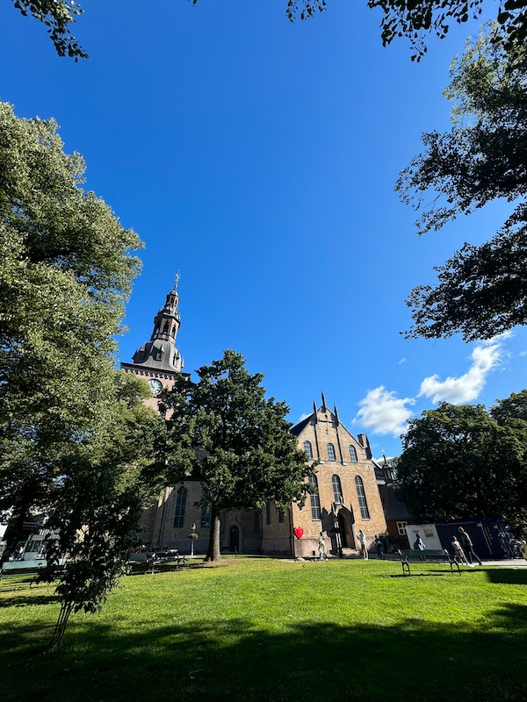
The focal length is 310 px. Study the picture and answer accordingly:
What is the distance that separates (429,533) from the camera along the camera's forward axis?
26000 mm

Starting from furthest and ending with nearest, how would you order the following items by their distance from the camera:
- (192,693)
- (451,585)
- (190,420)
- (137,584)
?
1. (190,420)
2. (137,584)
3. (451,585)
4. (192,693)

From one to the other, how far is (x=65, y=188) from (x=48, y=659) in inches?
615

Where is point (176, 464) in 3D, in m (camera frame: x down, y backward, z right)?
(7.09, -19.52, -5.45)

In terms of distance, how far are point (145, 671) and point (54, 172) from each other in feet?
54.3

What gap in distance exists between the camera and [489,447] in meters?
28.8

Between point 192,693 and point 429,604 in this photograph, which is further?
point 429,604

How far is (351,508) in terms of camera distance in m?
35.6

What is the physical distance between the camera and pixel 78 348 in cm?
1252

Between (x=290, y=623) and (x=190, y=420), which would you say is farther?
(x=190, y=420)

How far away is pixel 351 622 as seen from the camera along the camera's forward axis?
23.1 feet

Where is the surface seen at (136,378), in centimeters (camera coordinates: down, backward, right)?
(322, -3644, -1477)

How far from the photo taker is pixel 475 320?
12.1 metres

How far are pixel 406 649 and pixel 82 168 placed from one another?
20.7m

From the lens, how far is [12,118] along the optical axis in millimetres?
11828

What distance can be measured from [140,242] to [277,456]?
1686 cm

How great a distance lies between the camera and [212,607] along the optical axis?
28.6ft

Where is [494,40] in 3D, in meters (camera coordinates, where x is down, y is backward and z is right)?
(-6.60, -6.65, 4.92)

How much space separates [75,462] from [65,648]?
26.1 feet

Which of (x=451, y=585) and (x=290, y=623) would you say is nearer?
(x=290, y=623)

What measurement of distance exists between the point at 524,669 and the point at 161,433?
1880cm

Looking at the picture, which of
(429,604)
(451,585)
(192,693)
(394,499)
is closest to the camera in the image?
(192,693)

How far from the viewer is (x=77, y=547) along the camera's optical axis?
6172mm
